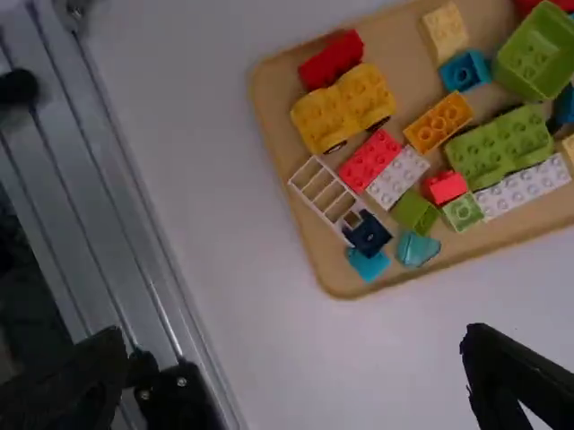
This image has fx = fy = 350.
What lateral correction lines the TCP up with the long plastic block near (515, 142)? Should be 8.3 inches right.
